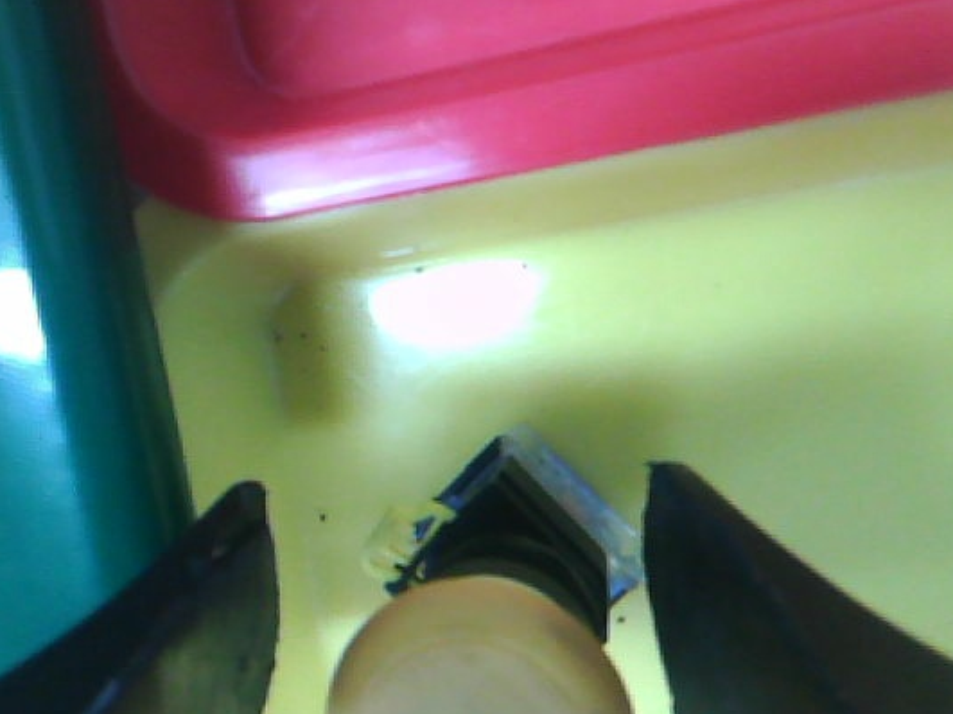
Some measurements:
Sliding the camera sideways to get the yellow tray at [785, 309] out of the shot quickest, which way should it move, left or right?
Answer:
Left.
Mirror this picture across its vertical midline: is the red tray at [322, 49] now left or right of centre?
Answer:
Right.
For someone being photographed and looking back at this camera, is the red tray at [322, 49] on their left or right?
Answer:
Right.
